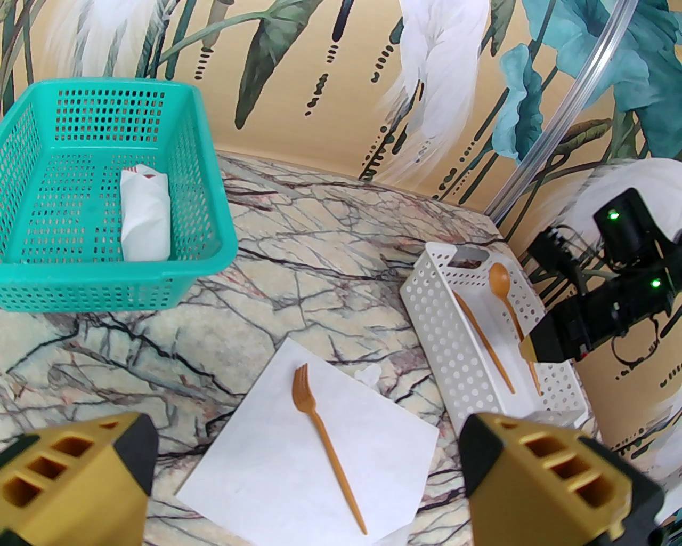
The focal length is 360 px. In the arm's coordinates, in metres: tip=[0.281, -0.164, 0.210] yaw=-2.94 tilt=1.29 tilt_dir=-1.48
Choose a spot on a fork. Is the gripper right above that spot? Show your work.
Fork: pixel (304, 401)
Spot straight below the gripper: (203, 495)
Offset right in the image ≈ 0.081 m
Offset up in the image ≈ 0.095 m
Image right, in the arm's axes = (cos(yaw), sin(yaw)) = (cos(-2.94), sin(-2.94)) = (-0.980, -0.200)
Image up, in the arm's axes = (-sin(yaw), cos(yaw)) = (0.200, -0.980)
Move = offset right × image right + offset up × image up = 0.081 × (-0.980, -0.200) + 0.095 × (0.200, -0.980) = (-0.060, -0.109) m
Goal = tip + move = (0.281, -0.164) + (-0.060, -0.109) = (0.221, -0.273) m
Distance to move = √((-0.060)² + (-0.109)²) = 0.124 m
Lined up (within 0.02 m)? 0.124 ≥ 0.02, so no
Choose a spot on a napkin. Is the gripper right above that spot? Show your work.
Napkin: pixel (264, 482)
Spot straight below the gripper: (203, 495)
Offset right in the image ≈ 0.049 m
Offset up in the image ≈ 0.018 m
Image right, in the arm's axes = (cos(yaw), sin(yaw)) = (cos(-2.94), sin(-2.94)) = (-0.980, -0.200)
Image up, in the arm's axes = (-sin(yaw), cos(yaw)) = (0.200, -0.980)
Move = offset right × image right + offset up × image up = 0.049 × (-0.980, -0.200) + 0.018 × (0.200, -0.980) = (-0.044, -0.027) m
Goal = tip + move = (0.281, -0.164) + (-0.044, -0.027) = (0.237, -0.191) m
Distance to move = √((-0.044)² + (-0.027)²) = 0.052 m
Lined up (within 0.02 m)? 0.052 ≥ 0.02, so no
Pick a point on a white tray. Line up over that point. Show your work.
White tray: pixel (470, 382)
Spot straight below the gripper: (203, 495)
Offset right in the image ≈ 0.253 m
Offset up in the image ≈ 0.111 m
Image right, in the arm's axes = (cos(yaw), sin(yaw)) = (cos(-2.94), sin(-2.94)) = (-0.980, -0.200)
Image up, in the arm's axes = (-sin(yaw), cos(yaw)) = (0.200, -0.980)
Move = offset right × image right + offset up × image up = 0.253 × (-0.980, -0.200) + 0.111 × (0.200, -0.980) = (-0.226, -0.159) m
Goal = tip + move = (0.281, -0.164) + (-0.226, -0.159) = (0.055, -0.323) m
Distance to move = √((-0.226)² + (-0.159)²) = 0.276 m
Lined up to begin with (within 0.02 m)? 0.276 ≥ 0.02, so no
